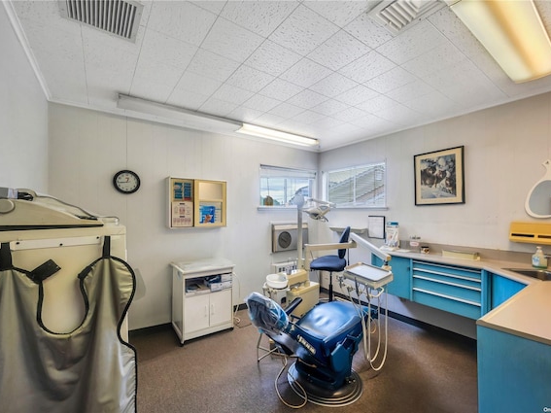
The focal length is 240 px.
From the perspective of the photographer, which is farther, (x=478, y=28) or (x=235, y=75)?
(x=235, y=75)

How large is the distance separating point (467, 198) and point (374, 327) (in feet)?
6.30

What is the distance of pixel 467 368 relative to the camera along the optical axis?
95.9 inches

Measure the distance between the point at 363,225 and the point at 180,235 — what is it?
2784mm

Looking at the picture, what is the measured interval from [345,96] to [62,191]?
309 cm

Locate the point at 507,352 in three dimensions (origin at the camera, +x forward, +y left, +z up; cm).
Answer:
(123, -112, -71)

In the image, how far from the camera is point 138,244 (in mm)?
2887

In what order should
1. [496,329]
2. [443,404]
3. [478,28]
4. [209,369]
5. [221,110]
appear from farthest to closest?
[221,110]
[209,369]
[443,404]
[478,28]
[496,329]

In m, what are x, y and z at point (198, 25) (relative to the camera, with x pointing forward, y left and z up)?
(1.52, 0.49, 1.14)

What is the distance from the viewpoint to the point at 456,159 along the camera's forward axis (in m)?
2.99

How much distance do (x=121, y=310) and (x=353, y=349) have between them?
1.87 metres

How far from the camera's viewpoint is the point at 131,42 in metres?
1.65

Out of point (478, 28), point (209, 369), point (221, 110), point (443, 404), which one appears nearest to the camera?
point (478, 28)

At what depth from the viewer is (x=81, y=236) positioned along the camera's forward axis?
1.04m

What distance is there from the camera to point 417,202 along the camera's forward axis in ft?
10.9

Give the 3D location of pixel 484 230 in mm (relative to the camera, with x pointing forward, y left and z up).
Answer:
(2801, -2308, -269)

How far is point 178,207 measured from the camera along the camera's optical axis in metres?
3.07

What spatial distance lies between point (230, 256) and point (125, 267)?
2574mm

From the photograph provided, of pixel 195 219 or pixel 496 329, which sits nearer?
pixel 496 329

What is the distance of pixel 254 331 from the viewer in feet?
10.1

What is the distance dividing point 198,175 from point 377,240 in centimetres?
280

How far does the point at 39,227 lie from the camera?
3.26ft
